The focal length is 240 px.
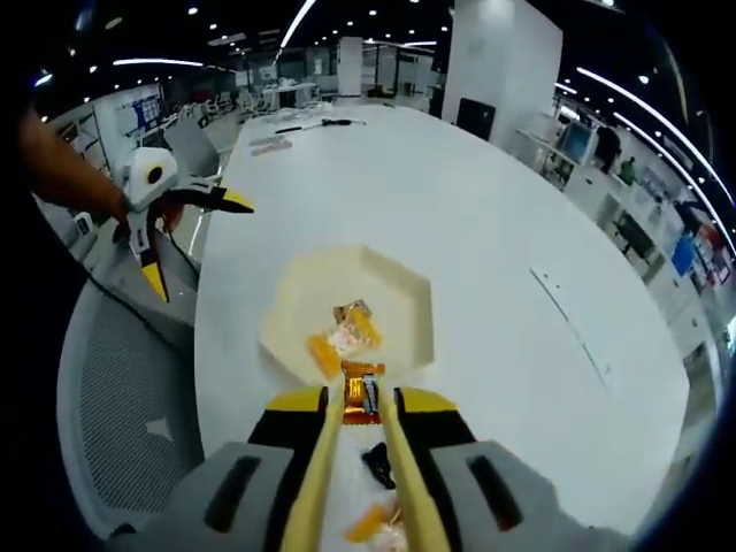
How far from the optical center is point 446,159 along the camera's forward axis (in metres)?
0.71

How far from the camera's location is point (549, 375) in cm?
25.4

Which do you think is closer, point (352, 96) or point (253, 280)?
point (253, 280)

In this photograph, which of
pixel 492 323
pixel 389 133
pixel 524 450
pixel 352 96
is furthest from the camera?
pixel 352 96

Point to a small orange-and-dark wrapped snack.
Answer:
(361, 393)

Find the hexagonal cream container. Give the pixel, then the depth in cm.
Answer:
(405, 301), 32.4 cm

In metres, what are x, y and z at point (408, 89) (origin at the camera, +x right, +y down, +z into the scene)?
(1.190, -5.025, 4.733)

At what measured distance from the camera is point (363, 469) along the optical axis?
19.3cm

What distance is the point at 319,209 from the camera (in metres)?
0.47

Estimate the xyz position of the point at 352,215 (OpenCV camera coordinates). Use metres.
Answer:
(-0.021, -0.130, 0.458)

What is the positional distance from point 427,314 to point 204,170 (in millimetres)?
1429

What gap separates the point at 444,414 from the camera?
7.7 cm

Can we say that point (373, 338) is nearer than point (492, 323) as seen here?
Yes

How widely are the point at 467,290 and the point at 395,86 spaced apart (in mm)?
6695

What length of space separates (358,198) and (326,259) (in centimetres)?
22.1

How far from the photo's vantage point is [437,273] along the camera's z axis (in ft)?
1.22

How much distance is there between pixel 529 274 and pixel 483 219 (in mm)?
170

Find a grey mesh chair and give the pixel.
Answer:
(127, 391)

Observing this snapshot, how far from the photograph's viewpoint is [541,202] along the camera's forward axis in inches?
23.19

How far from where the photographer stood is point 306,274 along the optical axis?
13.15 inches
